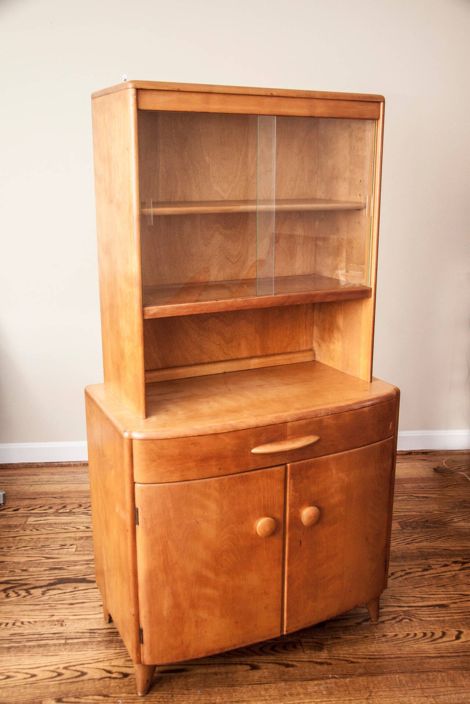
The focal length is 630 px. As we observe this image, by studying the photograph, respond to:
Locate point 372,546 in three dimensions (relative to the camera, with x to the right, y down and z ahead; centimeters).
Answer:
(45, 63, 207)

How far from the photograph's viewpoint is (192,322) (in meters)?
2.13

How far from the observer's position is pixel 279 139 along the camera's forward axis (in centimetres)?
184

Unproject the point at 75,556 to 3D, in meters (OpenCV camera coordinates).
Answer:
(-0.64, 0.82, 2.55)

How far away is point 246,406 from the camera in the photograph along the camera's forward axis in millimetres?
1883

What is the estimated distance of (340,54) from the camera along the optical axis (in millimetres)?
3023

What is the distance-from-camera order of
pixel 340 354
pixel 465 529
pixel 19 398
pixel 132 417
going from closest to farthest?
pixel 132 417 < pixel 340 354 < pixel 465 529 < pixel 19 398

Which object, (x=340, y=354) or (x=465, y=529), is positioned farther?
(x=465, y=529)

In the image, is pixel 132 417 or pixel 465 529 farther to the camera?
pixel 465 529

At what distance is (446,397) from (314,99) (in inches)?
85.1

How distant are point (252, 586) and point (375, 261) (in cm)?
107

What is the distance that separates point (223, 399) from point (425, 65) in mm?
2150

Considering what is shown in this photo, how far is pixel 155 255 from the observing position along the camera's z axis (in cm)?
174

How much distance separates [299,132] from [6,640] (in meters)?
1.87

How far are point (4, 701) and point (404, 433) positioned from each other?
94.4 inches

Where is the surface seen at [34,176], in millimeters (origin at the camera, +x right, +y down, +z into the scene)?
(-945, -828, 2996)

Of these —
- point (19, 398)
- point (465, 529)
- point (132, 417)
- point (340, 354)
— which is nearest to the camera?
point (132, 417)

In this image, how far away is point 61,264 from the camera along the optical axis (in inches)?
122

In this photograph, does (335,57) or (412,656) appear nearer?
(412,656)

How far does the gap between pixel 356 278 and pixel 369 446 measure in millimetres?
546

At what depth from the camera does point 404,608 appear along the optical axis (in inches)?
89.2

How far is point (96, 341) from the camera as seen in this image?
3.21 m

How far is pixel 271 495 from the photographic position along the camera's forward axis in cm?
183
